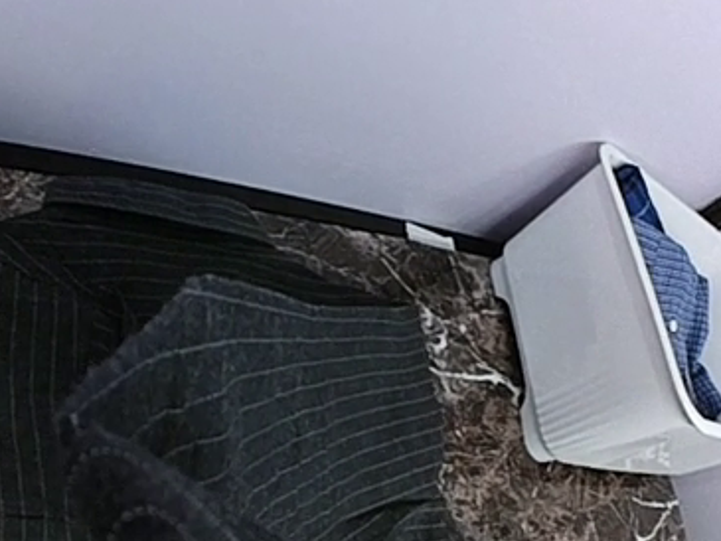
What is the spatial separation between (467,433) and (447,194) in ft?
0.731

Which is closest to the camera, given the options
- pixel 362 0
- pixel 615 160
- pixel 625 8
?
pixel 362 0

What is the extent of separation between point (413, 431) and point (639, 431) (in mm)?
192

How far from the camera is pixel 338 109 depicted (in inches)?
19.16

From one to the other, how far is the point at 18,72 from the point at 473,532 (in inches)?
18.04

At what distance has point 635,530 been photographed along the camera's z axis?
645mm

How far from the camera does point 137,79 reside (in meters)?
0.407

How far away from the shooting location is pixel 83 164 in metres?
0.450

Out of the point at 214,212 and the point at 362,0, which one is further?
the point at 214,212

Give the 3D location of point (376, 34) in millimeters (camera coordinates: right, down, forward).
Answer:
(12, -154, 426)

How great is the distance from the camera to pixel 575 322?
56.3cm

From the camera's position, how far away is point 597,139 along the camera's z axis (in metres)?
0.603

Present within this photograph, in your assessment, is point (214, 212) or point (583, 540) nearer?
point (214, 212)

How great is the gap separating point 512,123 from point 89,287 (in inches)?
14.24

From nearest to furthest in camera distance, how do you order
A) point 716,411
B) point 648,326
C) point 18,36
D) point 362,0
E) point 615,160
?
point 18,36
point 362,0
point 648,326
point 615,160
point 716,411

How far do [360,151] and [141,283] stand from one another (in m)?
0.220

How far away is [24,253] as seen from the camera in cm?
35.2

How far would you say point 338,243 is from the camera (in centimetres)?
55.2

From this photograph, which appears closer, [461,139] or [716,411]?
[461,139]

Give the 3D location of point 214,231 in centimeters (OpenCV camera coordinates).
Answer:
(-9.8, -2.6, 44.7)

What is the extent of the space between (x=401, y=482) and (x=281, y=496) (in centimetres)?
10.0

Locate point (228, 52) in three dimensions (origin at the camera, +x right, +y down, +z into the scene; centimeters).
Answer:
(-8.1, -13.8, 40.7)

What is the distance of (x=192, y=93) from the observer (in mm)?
432
